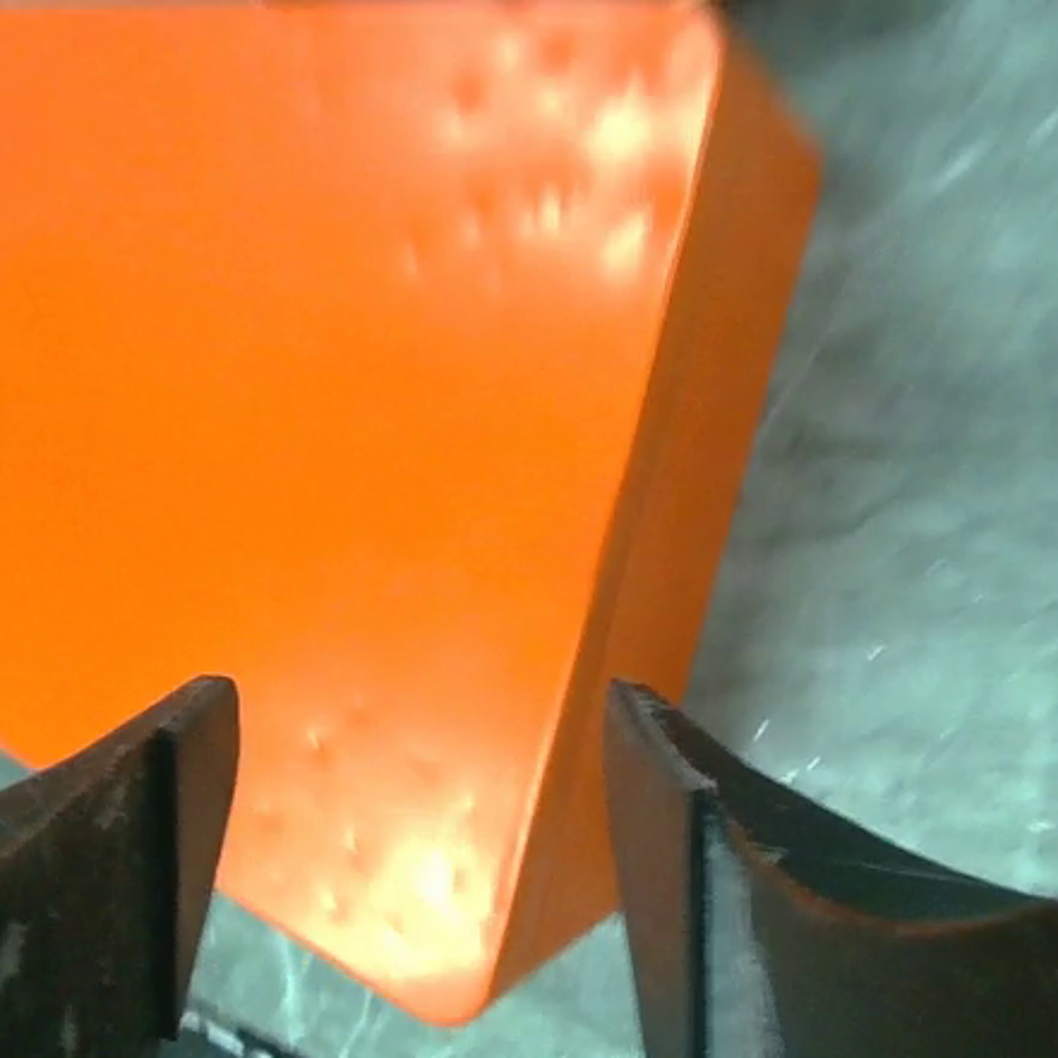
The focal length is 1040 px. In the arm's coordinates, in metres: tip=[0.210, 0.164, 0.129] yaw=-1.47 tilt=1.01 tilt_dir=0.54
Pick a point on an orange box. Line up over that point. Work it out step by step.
Orange box: pixel (289, 289)
Going straight down, the gripper lands at: (572, 675)
Offset right in the picture ≈ -0.065 m
Offset up in the picture ≈ 0.079 m
Picture right, in the arm's axes = (cos(yaw), sin(yaw)) = (cos(-1.47), sin(-1.47)) = (0.101, -0.995)
Picture up, in the arm's axes = (-sin(yaw), cos(yaw)) = (0.995, 0.101)
Move = offset right * picture right + offset up * picture up = -0.065 * (0.101, -0.995) + 0.079 * (0.995, 0.101) = (0.072, 0.073) m
Target = tip + move = (0.210, 0.164) + (0.072, 0.073) = (0.282, 0.237) m
Distance to move = sqrt(0.072^2 + 0.073^2) = 0.103 m
Already lined up (within 0.02 m)? 0.103 >= 0.02, so no
